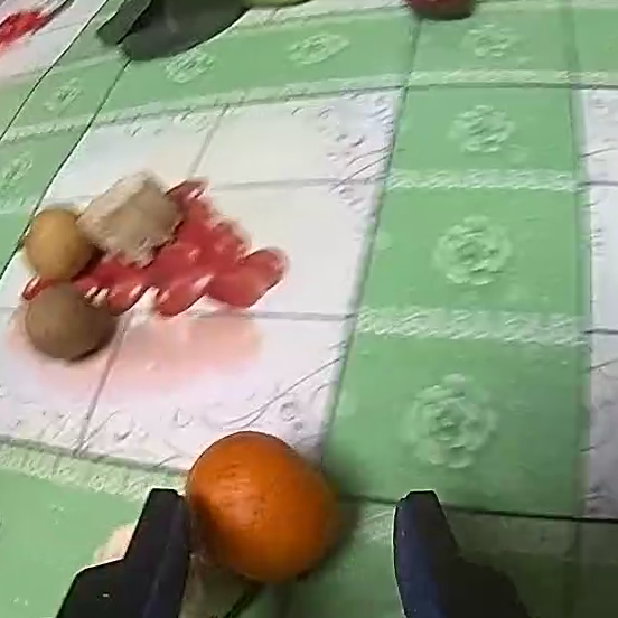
Tell me if the large orange at (264,508) would slide into a 4.4 cm opening without touching the sides.
yep

